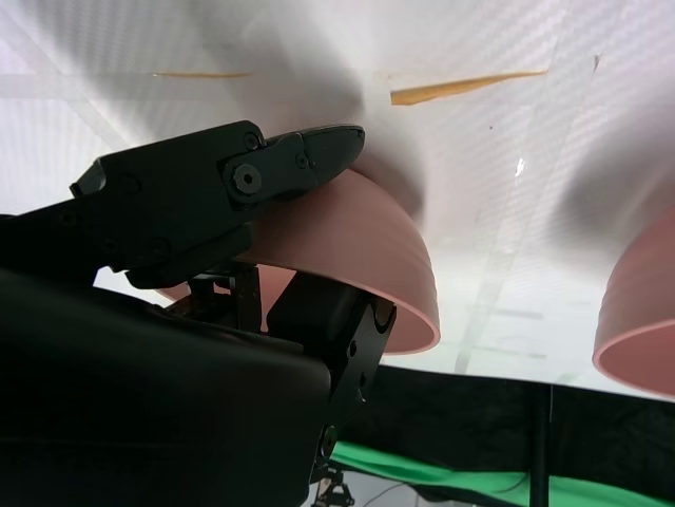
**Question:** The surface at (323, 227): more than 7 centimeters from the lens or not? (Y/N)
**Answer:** Y

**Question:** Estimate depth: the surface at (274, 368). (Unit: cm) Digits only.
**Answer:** 7.6

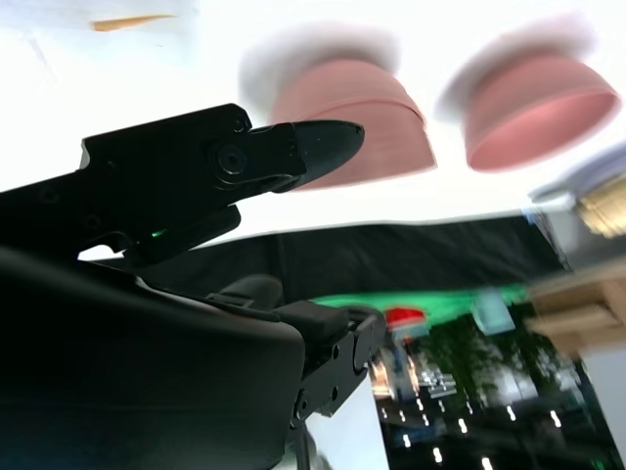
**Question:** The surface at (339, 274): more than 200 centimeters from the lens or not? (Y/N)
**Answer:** N

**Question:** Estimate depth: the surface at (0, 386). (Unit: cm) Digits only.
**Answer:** 4.7

